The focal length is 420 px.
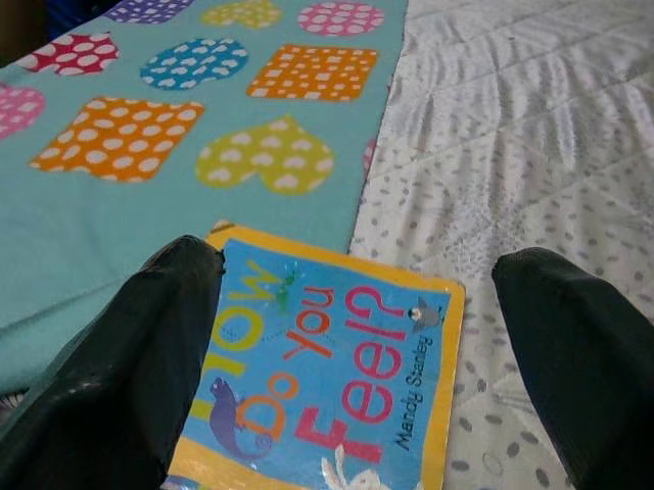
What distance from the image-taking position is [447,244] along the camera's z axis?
0.31 metres

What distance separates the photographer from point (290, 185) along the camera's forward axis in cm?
36.2

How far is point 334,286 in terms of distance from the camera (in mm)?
277

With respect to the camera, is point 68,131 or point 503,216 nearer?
point 503,216

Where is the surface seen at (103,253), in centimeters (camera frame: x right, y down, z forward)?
(-16.5, 1.0, 31.3)

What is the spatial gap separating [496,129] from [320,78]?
8.30 inches

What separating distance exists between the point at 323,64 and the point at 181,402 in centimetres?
50.8

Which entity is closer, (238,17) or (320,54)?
(320,54)

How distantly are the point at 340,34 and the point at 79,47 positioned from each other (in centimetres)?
36.1

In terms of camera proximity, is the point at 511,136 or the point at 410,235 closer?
the point at 410,235

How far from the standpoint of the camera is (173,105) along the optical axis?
0.47m

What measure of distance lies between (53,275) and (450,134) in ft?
1.18

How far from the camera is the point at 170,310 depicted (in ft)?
0.23

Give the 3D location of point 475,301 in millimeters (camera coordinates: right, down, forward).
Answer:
(100, 41, 277)

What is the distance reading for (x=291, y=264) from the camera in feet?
0.95

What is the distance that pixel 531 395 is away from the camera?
0.292ft

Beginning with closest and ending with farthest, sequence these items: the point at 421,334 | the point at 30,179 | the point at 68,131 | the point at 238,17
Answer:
the point at 421,334
the point at 30,179
the point at 68,131
the point at 238,17

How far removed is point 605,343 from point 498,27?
638mm

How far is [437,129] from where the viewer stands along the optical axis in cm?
41.7

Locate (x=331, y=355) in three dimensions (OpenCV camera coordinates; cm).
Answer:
(0.4, 6.7, 24.1)

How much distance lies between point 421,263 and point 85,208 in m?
0.28

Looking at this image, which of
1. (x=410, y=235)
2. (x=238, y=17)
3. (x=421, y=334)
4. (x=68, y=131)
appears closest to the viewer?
(x=421, y=334)

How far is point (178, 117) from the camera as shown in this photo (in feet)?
1.46
